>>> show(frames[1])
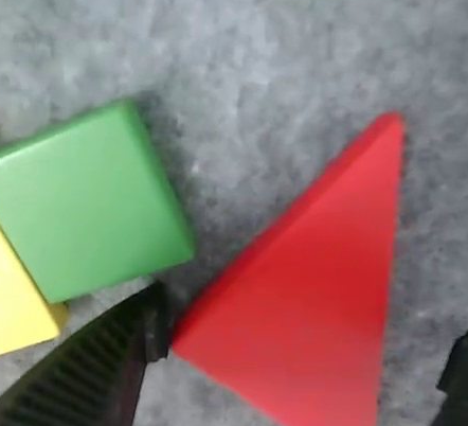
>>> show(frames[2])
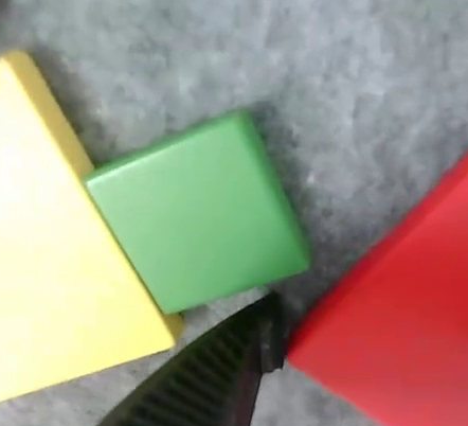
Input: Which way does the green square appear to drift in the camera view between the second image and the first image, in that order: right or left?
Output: left
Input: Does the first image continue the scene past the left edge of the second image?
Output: no
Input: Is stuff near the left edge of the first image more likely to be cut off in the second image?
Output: no
